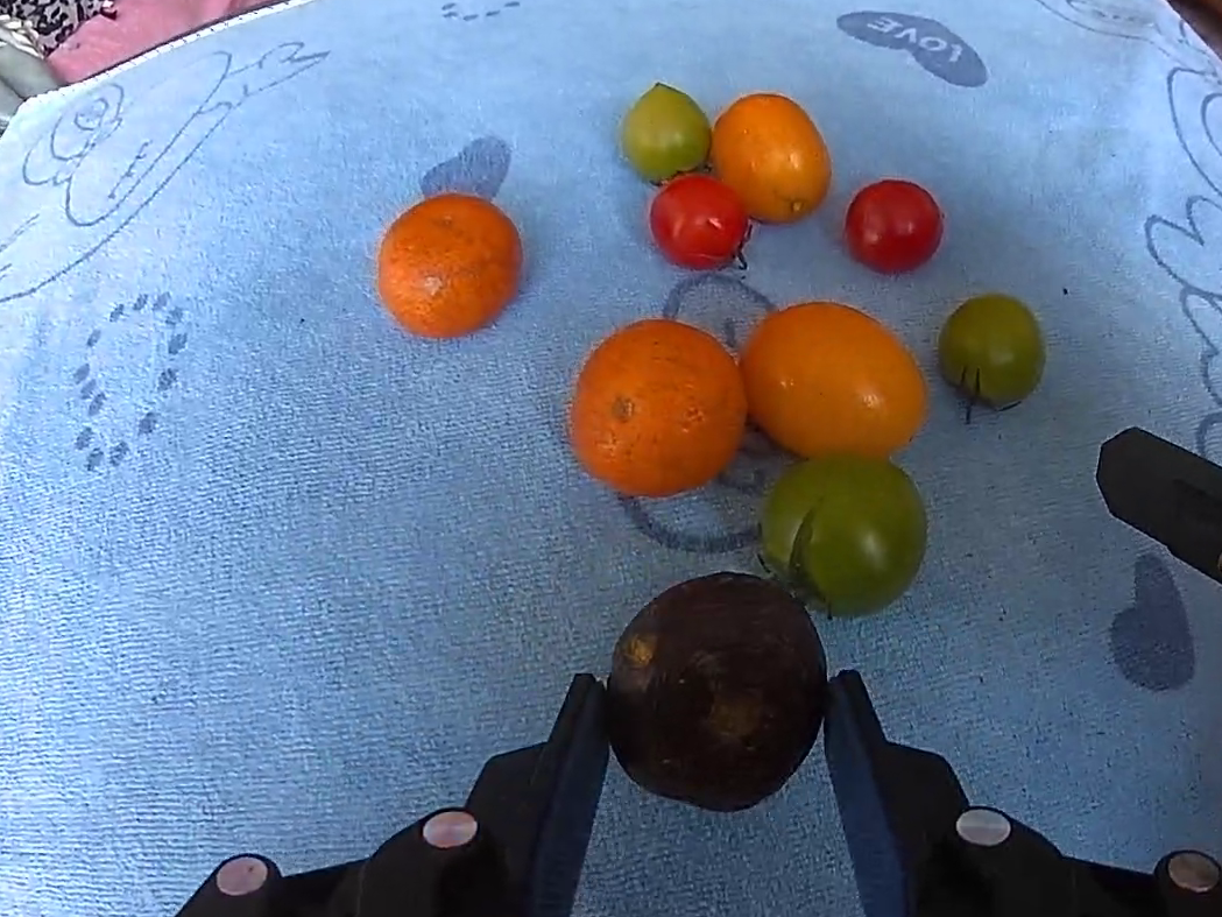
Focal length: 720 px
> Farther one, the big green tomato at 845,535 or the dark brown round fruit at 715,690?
I think the big green tomato.
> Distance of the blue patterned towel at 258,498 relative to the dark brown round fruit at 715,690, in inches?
The distance is about 5.0 inches.
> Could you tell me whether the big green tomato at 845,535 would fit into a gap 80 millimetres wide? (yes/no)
Yes.
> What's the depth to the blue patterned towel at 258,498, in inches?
6.1 inches.
